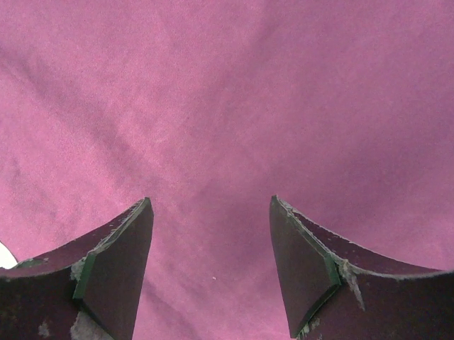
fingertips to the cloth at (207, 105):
67mm
